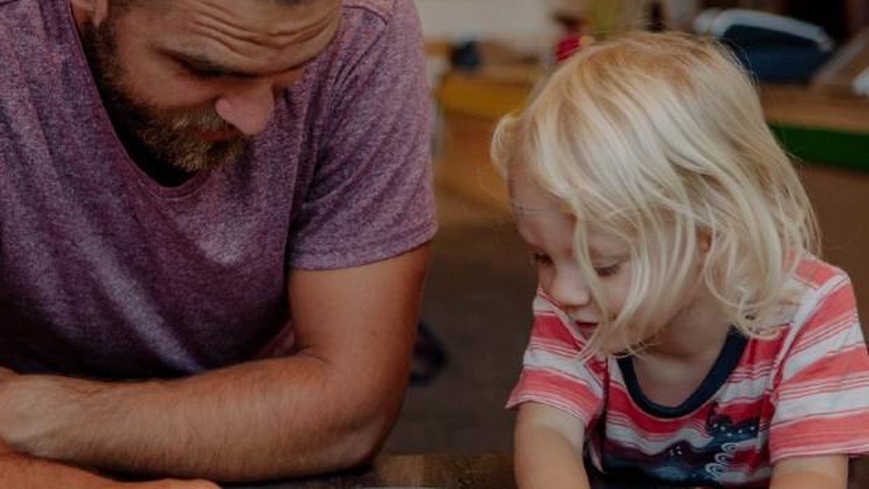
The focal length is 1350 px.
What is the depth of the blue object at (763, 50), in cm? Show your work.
Endpoints: (693, 24), (830, 56)
Physical size ~ 35.5 cm
Size in pixels = sqrt((830 - 693)**2 + (56 - 24)**2) = 141 px
Distance from the camera = focal length * physical size / size in pixels = 1350 * 35.5 / 141 = 339.9 cm
